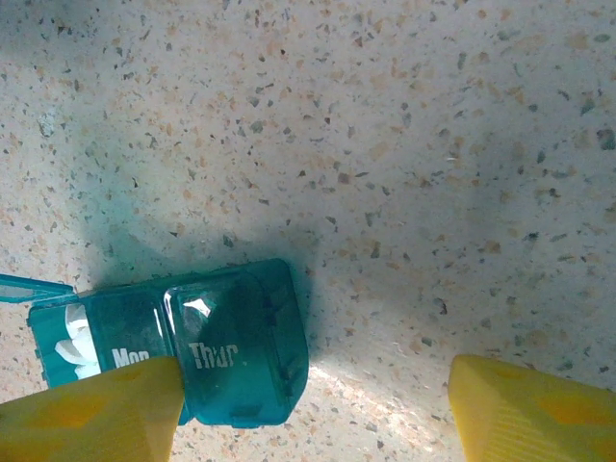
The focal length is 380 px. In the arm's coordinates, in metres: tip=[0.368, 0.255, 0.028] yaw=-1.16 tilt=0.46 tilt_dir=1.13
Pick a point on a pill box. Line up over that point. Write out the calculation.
Pill box: pixel (207, 351)
Where the gripper would land: (333, 347)
Gap right in the picture ≈ -0.026 m
Gap up in the picture ≈ 0.006 m
Picture right, in the arm's axes = (cos(yaw), sin(yaw)) = (cos(-1.16), sin(-1.16)) = (0.399, -0.917)
Picture up, in the arm's axes = (-sin(yaw), cos(yaw)) = (0.917, 0.399)
Move = gap right * picture right + gap up * picture up = -0.026 * (0.399, -0.917) + 0.006 * (0.917, 0.399) = (-0.005, 0.026) m
Goal = tip + move = (0.368, 0.255) + (-0.005, 0.026) = (0.363, 0.281) m
Length of the move = sqrt((-0.005)^2 + 0.026^2) = 0.026 m
Lined up already (within 0.02 m)? 0.026 >= 0.02, so no
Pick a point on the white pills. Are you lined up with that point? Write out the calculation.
White pills: pixel (75, 348)
Where the gripper would land: (333, 347)
Gap right in the picture ≈ -0.077 m
Gap up in the picture ≈ -0.002 m
Picture right, in the arm's axes = (cos(yaw), sin(yaw)) = (cos(-1.16), sin(-1.16)) = (0.399, -0.917)
Picture up, in the arm's axes = (-sin(yaw), cos(yaw)) = (0.917, 0.399)
Move = gap right * picture right + gap up * picture up = -0.077 * (0.399, -0.917) + (-0.002) * (0.917, 0.399) = (-0.033, 0.070) m
Goal = tip + move = (0.368, 0.255) + (-0.033, 0.070) = (0.335, 0.325) m
Length of the move = sqrt((-0.033)^2 + 0.070^2) = 0.077 m
Lined up (within 0.02 m)? 0.077 >= 0.02, so no
